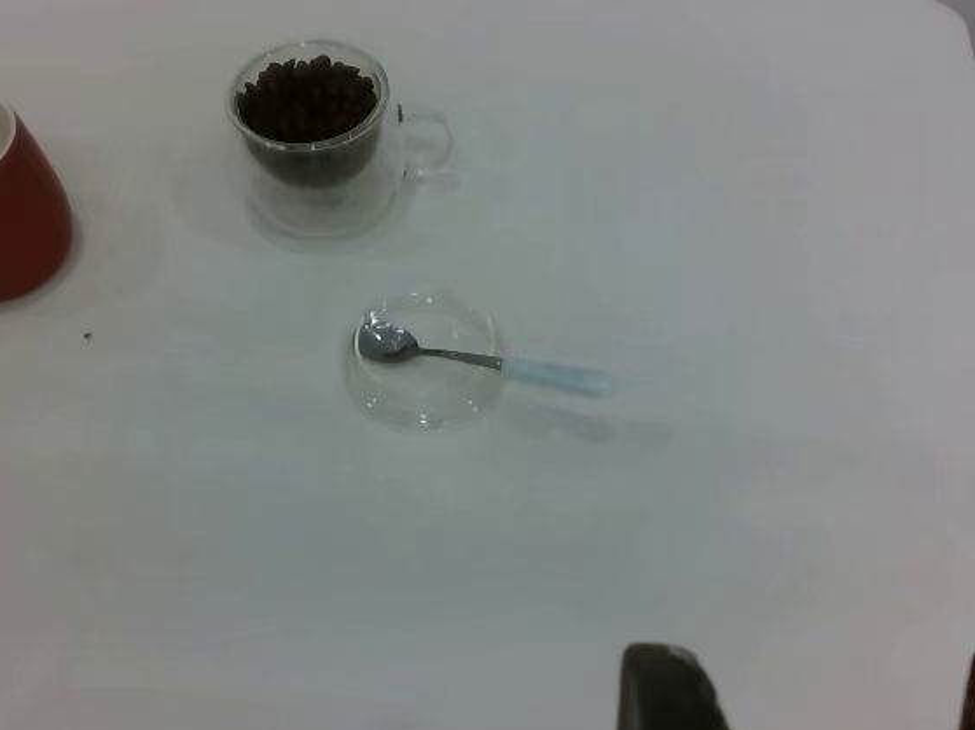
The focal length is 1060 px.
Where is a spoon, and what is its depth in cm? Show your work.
Location: (383, 341)
Edges: (359, 336), (605, 394)
Size in pixels = √((605 - 359)² + (394 - 336)²) = 253 px
Real size ≈ 13.4 cm
Depth = focal length · real size / size in pixels = 1060 · 13.4 / 253 = 56.1 cm
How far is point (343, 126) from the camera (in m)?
0.57
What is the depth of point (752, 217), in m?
0.61
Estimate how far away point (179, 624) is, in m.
0.50
